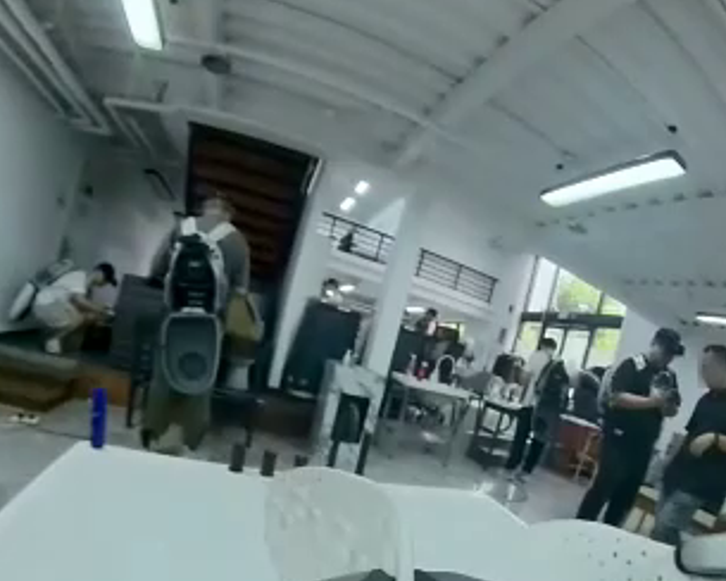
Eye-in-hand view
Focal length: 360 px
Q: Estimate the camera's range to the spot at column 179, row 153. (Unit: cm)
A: 451.8 cm
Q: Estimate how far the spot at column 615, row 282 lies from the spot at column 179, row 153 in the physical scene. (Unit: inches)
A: 243.0 in
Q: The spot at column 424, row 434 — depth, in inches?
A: 151.7 in
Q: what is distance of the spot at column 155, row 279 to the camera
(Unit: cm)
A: 219.0 cm
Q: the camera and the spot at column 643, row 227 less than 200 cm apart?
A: nope
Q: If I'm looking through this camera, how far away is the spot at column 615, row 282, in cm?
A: 465.9 cm
